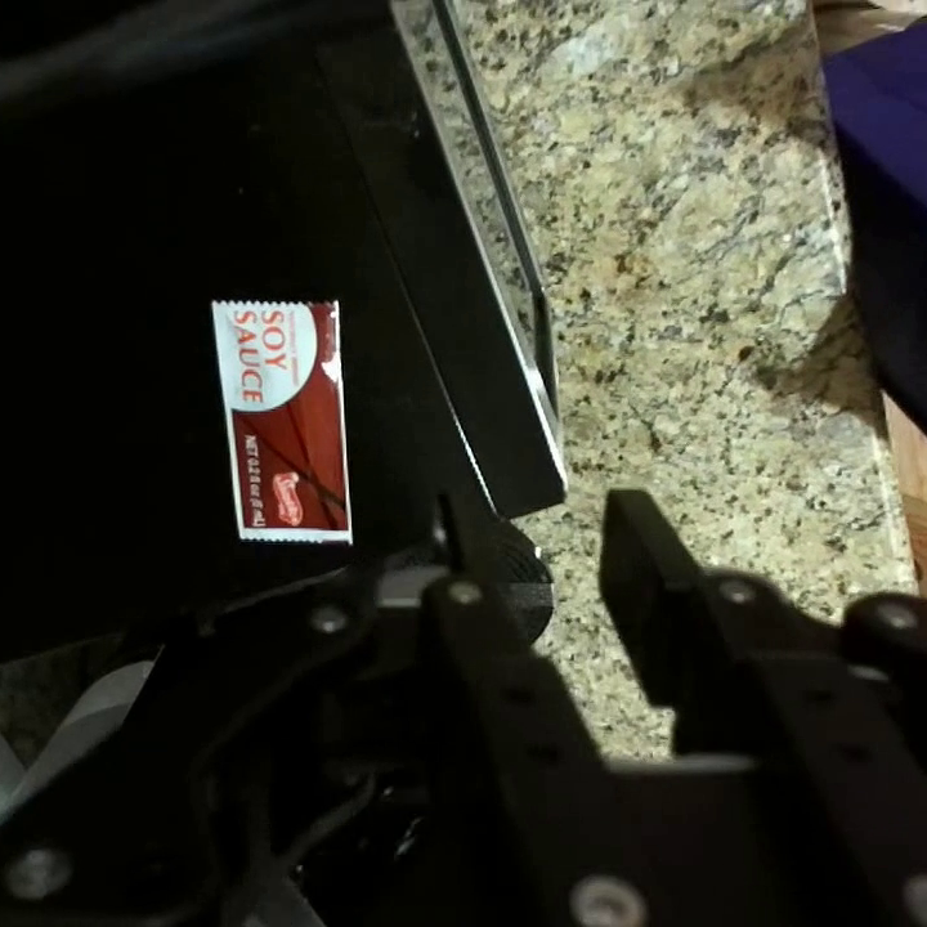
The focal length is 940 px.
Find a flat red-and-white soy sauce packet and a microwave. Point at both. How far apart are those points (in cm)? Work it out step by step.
Flat red-and-white soy sauce packet: at (291, 457), depth ≈ 34.7 cm
Microwave: at (63, 296), depth ≈ 33.1 cm
Offset across the image ≈ 9.6 cm
Depth offset = 34.7 − 33.1 = 1.6 cm
Straight-line distance = √(offset across the image² + depth offset²) = √(9.6² + 1.6²) = 9.7 cm
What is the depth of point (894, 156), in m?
0.509
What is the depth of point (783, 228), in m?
0.570
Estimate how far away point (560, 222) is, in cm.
58.4
